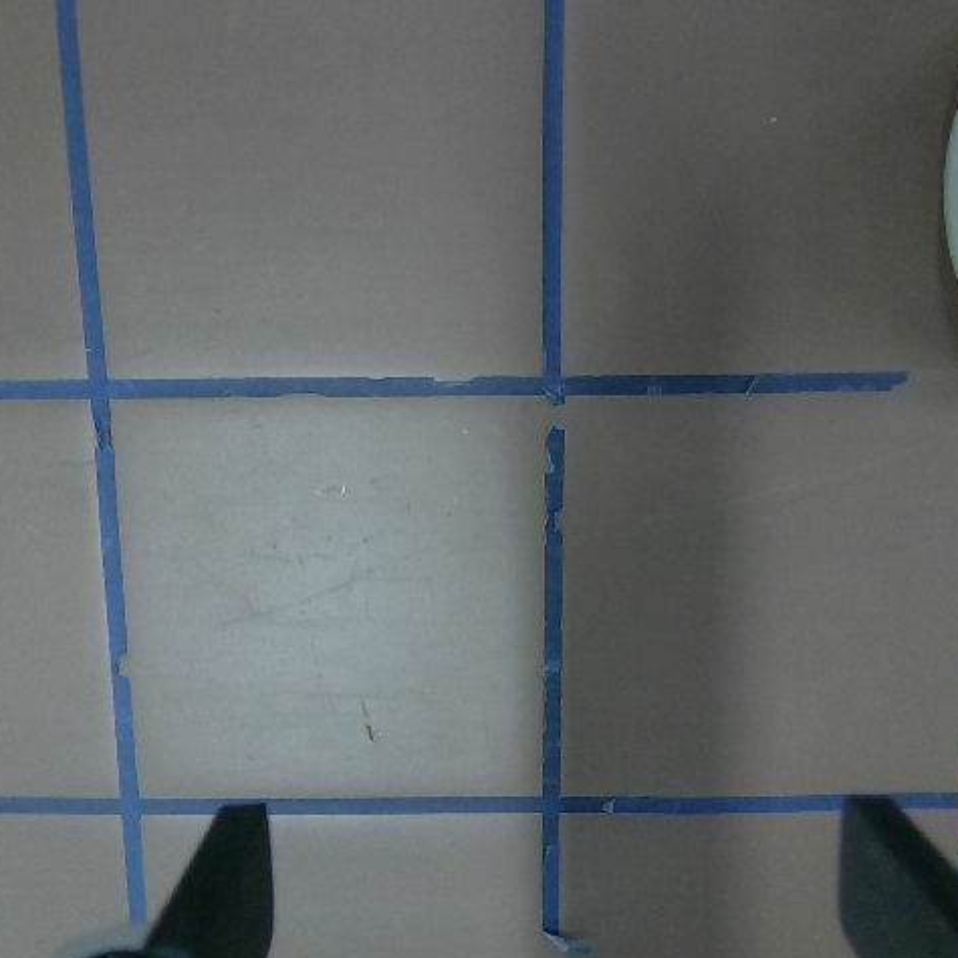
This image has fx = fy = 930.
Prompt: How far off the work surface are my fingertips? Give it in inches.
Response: 13.7 in

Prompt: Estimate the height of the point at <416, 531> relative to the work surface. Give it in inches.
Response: 0.0 in

